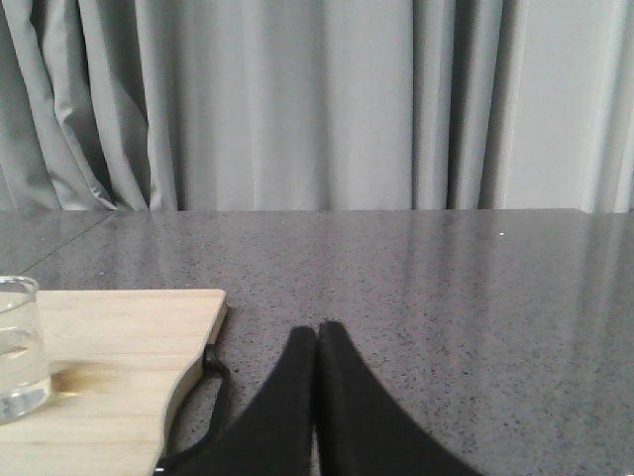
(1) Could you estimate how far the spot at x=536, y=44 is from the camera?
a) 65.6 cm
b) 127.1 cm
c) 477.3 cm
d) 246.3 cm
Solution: a)
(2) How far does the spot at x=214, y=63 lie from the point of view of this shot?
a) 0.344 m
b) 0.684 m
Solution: b)
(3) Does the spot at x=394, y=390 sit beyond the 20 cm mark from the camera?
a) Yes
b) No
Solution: a)
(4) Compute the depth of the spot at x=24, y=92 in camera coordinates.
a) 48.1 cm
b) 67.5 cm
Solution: b)
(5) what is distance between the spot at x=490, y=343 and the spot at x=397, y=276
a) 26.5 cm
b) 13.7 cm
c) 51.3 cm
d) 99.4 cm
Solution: b)
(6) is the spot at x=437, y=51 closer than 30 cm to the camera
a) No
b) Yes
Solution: a)
